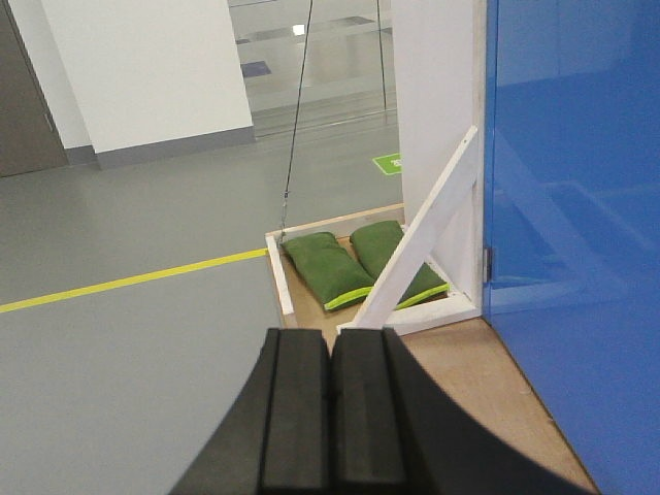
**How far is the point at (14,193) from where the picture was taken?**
3.02 meters

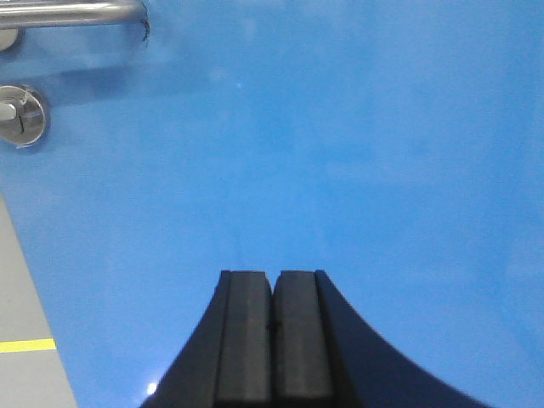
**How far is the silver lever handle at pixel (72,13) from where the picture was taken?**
0.31 meters

